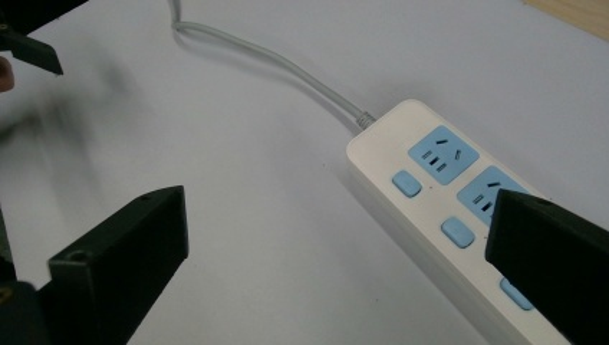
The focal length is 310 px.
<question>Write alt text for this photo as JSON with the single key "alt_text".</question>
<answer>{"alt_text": "A white power strip with blue sockets and switches on a pale surface, seen between two black gripper jaws."}</answer>
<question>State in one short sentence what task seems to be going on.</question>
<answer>A gripper seems to be reaching toward a power strip, perhaps to grasp it or press a switch.</answer>
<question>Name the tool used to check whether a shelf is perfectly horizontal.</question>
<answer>a spirit level</answer>
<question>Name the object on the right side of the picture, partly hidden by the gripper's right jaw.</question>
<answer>a white power strip</answer>
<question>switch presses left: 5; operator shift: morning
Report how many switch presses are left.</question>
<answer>5 switch presses</answer>
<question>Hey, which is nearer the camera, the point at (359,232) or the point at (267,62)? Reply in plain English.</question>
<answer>Out of the point at (359,232) and the point at (267,62), closest to the camera is the point at (359,232).</answer>
